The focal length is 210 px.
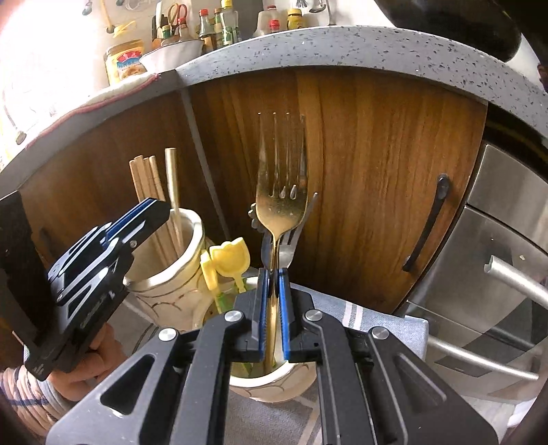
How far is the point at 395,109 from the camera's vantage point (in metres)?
0.16

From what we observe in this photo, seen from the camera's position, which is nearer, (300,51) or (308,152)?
(300,51)

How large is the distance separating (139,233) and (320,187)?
23.8cm

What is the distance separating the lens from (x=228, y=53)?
0.656ft

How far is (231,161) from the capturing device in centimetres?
38.6

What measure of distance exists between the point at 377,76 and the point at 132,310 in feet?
1.45

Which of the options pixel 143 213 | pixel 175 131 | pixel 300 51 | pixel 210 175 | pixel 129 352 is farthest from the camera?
pixel 210 175

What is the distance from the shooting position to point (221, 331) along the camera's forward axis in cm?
6.9

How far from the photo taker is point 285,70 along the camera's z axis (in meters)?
0.20

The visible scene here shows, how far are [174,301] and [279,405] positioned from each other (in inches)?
6.28

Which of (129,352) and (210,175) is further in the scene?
(210,175)

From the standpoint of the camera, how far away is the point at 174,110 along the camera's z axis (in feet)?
1.12

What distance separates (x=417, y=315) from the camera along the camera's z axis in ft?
0.98

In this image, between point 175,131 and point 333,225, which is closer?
point 333,225

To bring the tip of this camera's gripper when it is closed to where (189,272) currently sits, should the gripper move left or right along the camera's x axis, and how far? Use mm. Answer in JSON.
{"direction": "left", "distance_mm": 56}

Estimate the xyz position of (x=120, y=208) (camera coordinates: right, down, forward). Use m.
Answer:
(-0.288, -0.030, 0.327)

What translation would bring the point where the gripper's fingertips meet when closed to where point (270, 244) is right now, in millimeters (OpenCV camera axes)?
(-2, -23, 9)

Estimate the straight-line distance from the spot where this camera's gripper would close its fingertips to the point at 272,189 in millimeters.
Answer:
62

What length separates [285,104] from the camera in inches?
9.46

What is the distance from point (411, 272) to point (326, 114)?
25.1cm

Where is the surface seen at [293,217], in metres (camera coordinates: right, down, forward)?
(0.014, -0.004, 0.137)

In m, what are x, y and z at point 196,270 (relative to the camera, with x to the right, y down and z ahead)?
(-0.052, 0.032, 0.138)

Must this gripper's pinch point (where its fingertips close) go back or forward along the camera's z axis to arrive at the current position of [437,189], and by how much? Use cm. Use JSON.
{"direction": "forward", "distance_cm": 3.5}

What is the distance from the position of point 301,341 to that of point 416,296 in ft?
1.06

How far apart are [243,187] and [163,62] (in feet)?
1.34

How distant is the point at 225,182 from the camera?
1.457 feet

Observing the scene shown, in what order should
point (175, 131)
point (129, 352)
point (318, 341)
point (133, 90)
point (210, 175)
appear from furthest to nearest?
point (210, 175), point (175, 131), point (133, 90), point (129, 352), point (318, 341)
